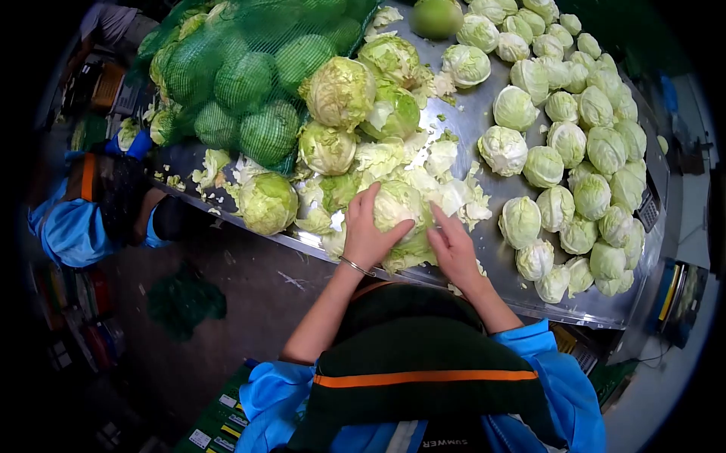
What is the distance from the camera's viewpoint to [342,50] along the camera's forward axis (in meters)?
0.37

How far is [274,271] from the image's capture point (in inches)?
53.43

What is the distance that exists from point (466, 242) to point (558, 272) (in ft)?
1.06

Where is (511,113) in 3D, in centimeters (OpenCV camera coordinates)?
(29.1, -22.8, 38.6)

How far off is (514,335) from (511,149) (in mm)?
338

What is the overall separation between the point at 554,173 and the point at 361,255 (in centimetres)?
44.1

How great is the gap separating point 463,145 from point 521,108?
0.16 metres

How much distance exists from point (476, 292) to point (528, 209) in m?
0.22

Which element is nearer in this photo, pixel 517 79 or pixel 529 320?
pixel 517 79

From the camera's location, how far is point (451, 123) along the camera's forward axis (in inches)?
18.50

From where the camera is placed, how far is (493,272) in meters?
0.49

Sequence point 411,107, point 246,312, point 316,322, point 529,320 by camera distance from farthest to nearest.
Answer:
point 246,312 > point 529,320 > point 411,107 > point 316,322

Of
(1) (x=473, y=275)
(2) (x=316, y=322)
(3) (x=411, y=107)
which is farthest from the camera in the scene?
(3) (x=411, y=107)

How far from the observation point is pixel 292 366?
24.9 cm

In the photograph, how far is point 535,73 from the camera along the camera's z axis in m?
0.35

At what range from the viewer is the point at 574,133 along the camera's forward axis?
359 millimetres

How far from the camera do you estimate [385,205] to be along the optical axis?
1.201 ft

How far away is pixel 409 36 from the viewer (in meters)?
0.45

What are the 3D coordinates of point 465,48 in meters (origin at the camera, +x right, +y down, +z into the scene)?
(0.194, -0.363, 0.357)

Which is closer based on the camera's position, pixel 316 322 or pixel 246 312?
pixel 316 322

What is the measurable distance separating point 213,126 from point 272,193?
178 mm

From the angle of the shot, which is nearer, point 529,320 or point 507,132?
point 507,132

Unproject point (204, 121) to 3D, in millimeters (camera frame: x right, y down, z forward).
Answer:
(-313, -189, 321)
